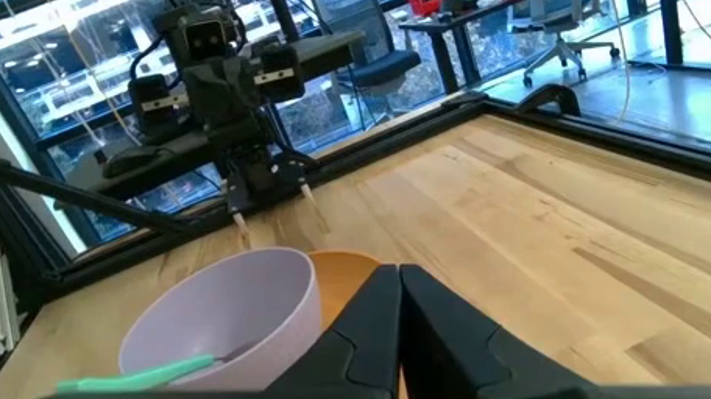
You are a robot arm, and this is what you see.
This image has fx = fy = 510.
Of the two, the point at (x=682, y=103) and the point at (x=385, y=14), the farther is the point at (x=385, y=14).
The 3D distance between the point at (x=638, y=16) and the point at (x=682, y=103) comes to 1.38 m.
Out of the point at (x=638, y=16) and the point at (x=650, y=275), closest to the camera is the point at (x=650, y=275).
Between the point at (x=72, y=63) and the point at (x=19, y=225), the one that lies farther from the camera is the point at (x=72, y=63).
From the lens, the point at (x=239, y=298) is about 0.43 m away.
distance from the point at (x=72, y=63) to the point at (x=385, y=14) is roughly 2.19 m
